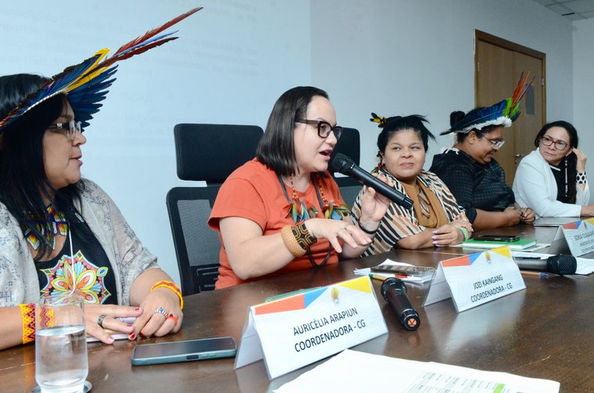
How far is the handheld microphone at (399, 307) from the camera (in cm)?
99.1
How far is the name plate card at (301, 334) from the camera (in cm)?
79.2
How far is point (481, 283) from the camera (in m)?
1.122
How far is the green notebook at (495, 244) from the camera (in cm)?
186.1
